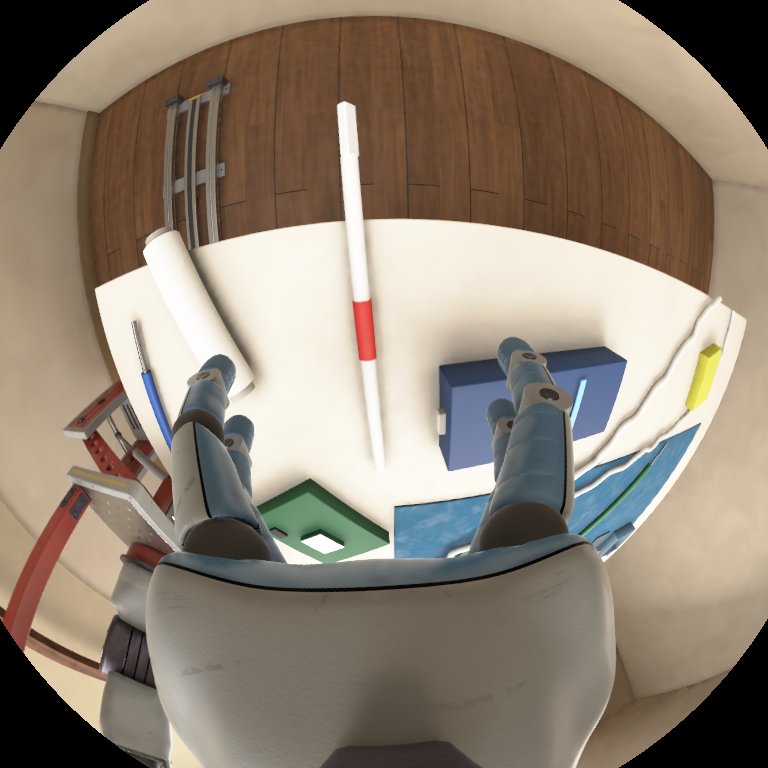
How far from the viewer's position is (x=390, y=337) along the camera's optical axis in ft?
0.906

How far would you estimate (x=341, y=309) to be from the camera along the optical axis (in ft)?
0.847

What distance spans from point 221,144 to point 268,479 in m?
1.184

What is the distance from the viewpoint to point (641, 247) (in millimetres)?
874

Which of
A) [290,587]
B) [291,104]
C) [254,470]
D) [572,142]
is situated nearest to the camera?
[290,587]

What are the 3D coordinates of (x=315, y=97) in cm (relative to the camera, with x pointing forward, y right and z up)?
(57.2, -25.2, 105.6)

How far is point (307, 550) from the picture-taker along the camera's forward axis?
429 millimetres

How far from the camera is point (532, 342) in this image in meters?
0.289

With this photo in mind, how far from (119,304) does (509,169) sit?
123.4 cm

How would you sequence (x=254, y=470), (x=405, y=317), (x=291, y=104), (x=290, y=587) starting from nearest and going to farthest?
(x=290, y=587) → (x=405, y=317) → (x=254, y=470) → (x=291, y=104)

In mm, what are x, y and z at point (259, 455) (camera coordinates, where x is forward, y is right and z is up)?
(342, -173, -100)

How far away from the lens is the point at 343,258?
0.234m

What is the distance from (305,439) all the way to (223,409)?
9.96 inches

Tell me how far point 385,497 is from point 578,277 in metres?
0.412

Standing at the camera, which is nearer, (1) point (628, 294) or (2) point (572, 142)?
(1) point (628, 294)

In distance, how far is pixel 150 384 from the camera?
0.864 ft

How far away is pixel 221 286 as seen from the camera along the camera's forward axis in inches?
9.17

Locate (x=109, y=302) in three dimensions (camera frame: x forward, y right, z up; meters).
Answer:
(0.214, -0.361, 0.107)

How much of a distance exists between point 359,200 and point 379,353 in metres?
0.155

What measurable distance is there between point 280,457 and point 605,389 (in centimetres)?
44.8

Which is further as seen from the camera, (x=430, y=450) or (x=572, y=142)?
(x=572, y=142)

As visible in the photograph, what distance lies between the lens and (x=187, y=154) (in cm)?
58.4

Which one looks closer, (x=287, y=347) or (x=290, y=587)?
(x=290, y=587)
